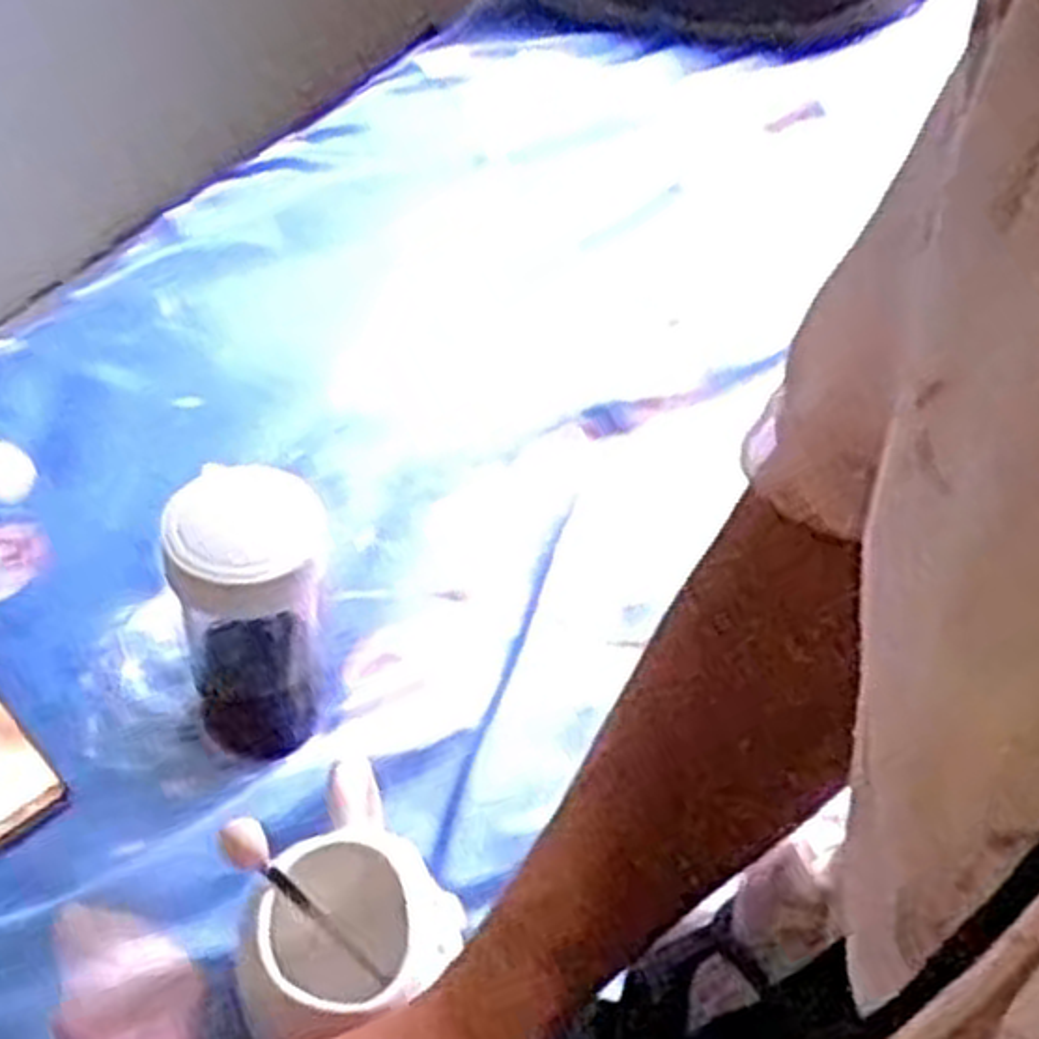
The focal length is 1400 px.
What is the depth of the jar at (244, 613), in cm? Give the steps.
Opposite edges: (244, 463), (244, 760)
Real size ≈ 14.0 cm
Apparent size = 760 − 463 = 297 px
Distance = focal length × real size ÷ apparent size = 1400 × 14.0 ÷ 297 = 66.0 cm
